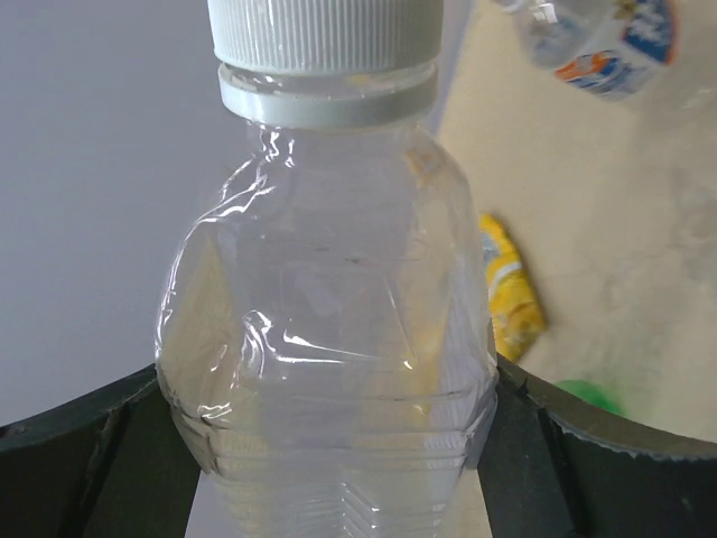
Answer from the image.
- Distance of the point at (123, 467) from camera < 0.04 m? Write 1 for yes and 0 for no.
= 0
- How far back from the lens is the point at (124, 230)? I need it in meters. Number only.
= 0.555
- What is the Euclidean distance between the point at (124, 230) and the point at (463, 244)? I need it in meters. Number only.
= 0.423
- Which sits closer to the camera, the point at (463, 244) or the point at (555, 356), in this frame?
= point at (555, 356)
